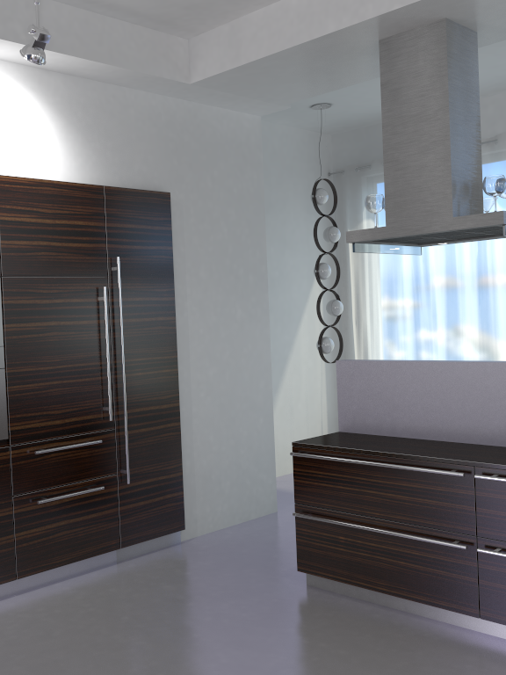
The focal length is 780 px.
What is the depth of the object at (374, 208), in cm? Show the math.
Opposite edges: (376, 194), (376, 227)
True size ≈ 20.9 cm
Size in pixels = 227 - 194 = 33 px
Distance = focal length * true size / size in pixels = 780 * 20.9 / 33 = 494.0 cm
